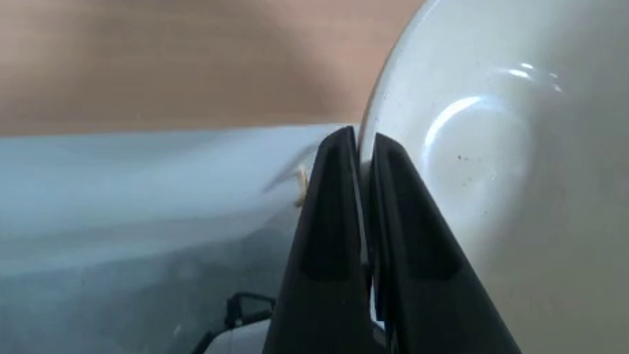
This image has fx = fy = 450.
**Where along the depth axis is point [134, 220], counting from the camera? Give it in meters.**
Somewhere near 0.514 meters.

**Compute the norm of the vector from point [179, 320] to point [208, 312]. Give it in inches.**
My estimate is 2.3 inches.

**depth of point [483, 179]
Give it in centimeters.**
Roughly 18.1 centimeters.

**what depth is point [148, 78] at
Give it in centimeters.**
Roughly 21.9 centimeters from the viewpoint.

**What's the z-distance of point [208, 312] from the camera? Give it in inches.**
I'd estimate 37.2 inches.

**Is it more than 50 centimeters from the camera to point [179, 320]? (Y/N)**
Y

